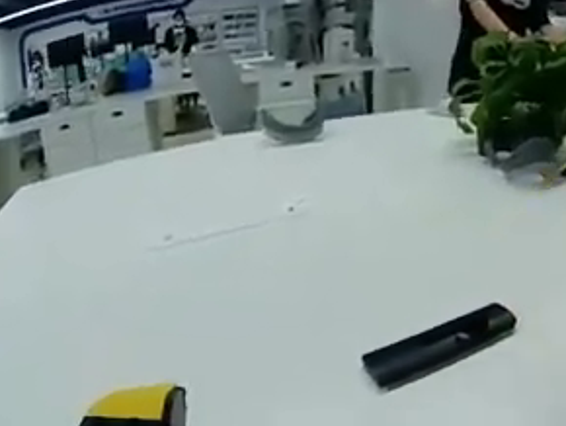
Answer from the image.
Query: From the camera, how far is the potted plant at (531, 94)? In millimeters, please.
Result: 661 mm
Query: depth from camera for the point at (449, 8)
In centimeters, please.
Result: 219.5 cm
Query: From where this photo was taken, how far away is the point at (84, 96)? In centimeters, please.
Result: 276.4 cm
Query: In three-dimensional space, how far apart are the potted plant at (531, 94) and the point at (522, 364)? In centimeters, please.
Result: 58.8 cm
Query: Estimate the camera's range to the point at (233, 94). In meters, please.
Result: 1.656 m
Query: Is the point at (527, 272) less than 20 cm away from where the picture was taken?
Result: no
